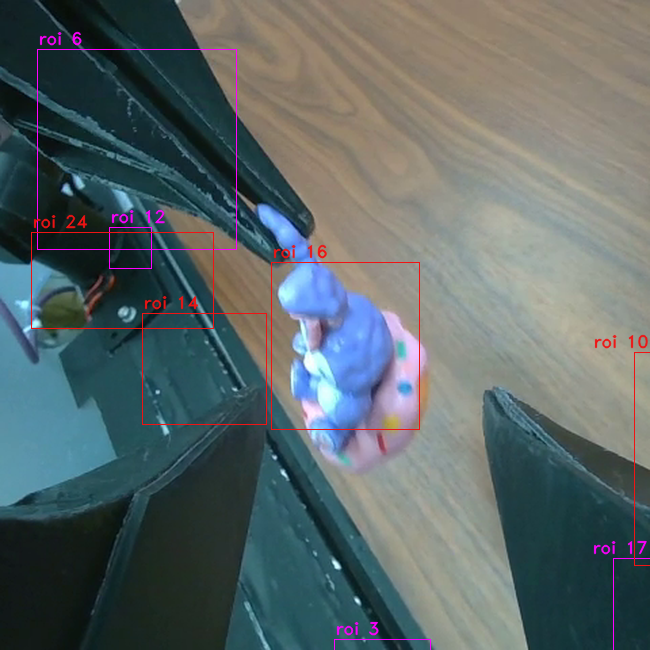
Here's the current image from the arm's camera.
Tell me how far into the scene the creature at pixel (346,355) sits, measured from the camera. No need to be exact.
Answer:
6 in
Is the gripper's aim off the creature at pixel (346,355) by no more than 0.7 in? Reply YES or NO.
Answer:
YES
